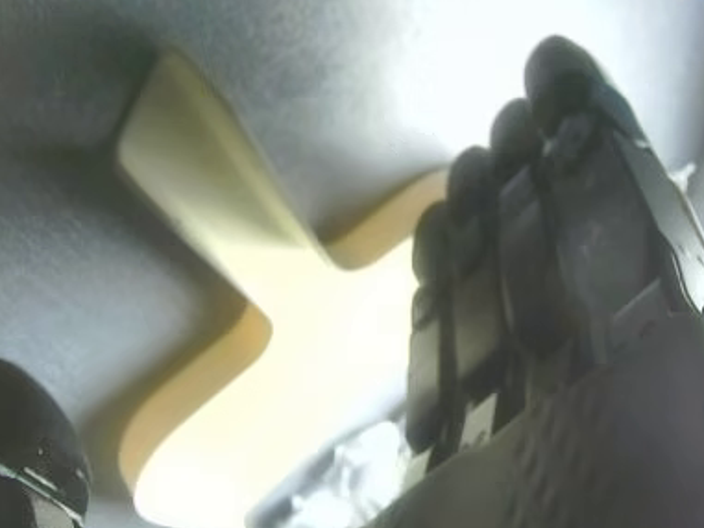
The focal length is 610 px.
**Is point (254, 60) farther from the camera than point (109, 362), or is it the other way around?**
Point (109, 362).

**I need to know which is nearer the camera, point (366, 8) or point (383, 442).**
Point (366, 8).

**Can you tell if point (133, 172) is closer to the camera than point (331, 130)? (Y/N)**
Y.

**What's the camera's distance to point (263, 338)?**
8.1in.

**how far point (109, 362) from point (331, 130)**
3.7in.

